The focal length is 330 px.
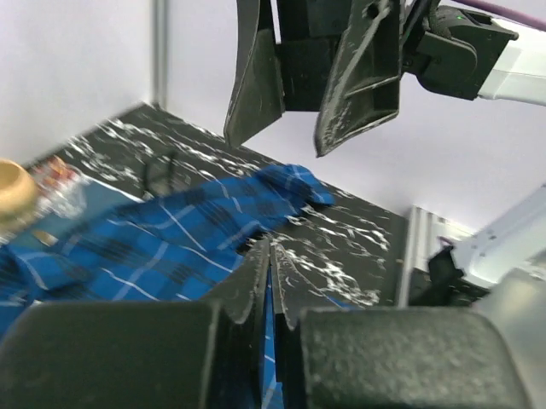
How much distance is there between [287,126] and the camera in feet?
2.692

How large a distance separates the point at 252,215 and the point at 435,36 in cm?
45.6

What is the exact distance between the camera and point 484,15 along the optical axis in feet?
0.953

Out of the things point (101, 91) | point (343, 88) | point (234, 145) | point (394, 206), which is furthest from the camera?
point (394, 206)

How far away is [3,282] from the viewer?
454 mm

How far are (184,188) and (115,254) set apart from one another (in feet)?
0.675

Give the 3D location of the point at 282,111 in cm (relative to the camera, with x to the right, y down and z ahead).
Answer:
(0.7, -7.6, 26.1)

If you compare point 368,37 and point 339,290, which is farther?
point 339,290

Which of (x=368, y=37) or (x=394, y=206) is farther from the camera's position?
(x=394, y=206)

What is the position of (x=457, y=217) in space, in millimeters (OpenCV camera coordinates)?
(447, 25, 805)

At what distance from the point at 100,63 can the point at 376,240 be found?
69.3 centimetres

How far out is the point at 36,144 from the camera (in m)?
0.635

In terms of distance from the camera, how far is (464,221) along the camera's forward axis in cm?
80.5

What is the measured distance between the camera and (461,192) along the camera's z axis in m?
0.765

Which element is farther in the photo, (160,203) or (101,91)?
(101,91)

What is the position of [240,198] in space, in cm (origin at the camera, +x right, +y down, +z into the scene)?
(-6.9, -1.7, 67.2)

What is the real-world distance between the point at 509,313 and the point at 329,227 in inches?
15.33

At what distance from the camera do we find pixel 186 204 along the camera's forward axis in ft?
2.047

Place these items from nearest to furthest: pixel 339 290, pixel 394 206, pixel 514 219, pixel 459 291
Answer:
1. pixel 514 219
2. pixel 459 291
3. pixel 339 290
4. pixel 394 206

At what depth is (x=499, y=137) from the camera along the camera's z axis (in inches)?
26.23

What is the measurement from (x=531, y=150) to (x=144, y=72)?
0.889 metres

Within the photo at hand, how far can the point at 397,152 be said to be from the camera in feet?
2.503

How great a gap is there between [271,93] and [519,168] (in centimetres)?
68.1
